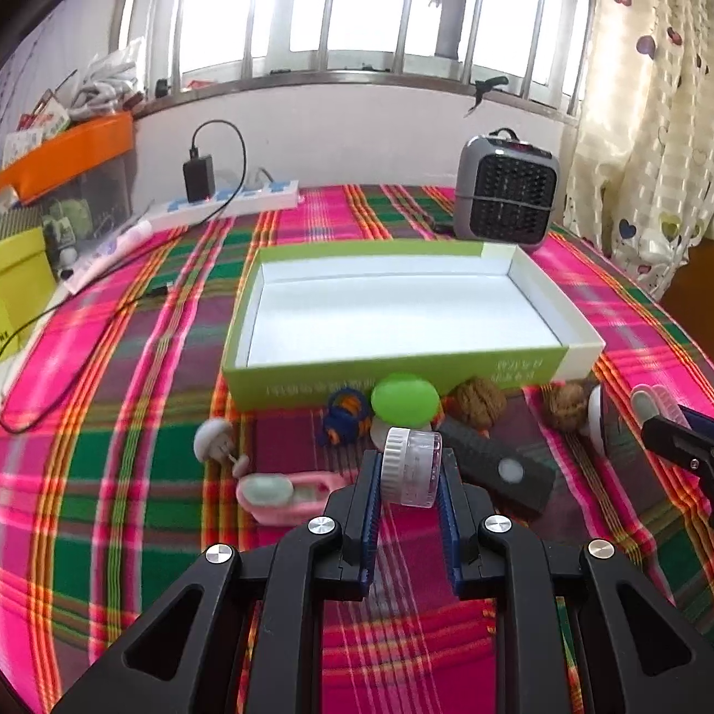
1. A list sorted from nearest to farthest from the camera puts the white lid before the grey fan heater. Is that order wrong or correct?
correct
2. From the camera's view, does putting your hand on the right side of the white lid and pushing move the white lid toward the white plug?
yes
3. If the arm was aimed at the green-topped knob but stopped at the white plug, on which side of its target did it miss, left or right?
left
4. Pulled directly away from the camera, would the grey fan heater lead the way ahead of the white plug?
yes
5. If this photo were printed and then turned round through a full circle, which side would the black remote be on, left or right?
right
